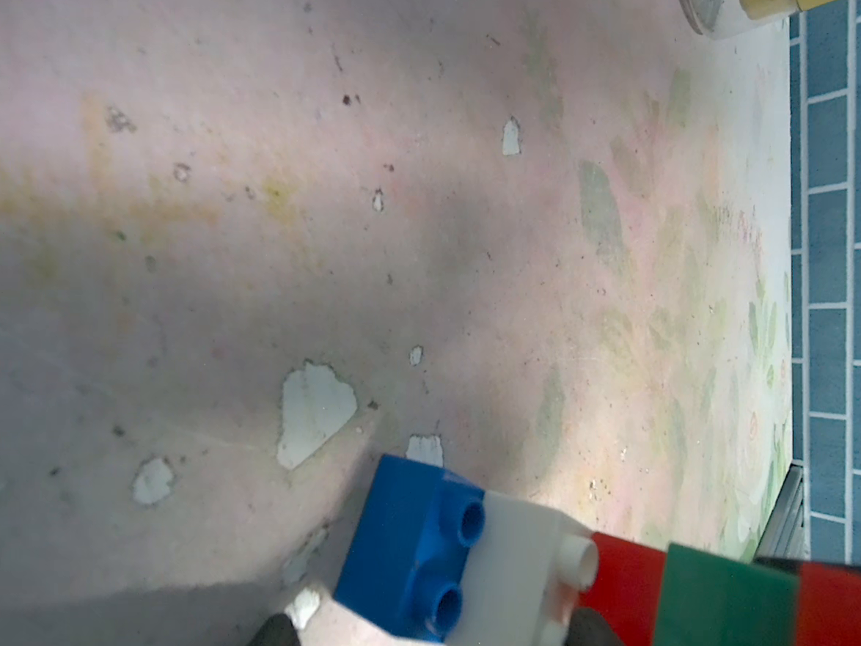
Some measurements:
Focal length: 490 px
Say whether I should move up or down, in my camera's view, to point at the blue plastic lego brick.
Up.

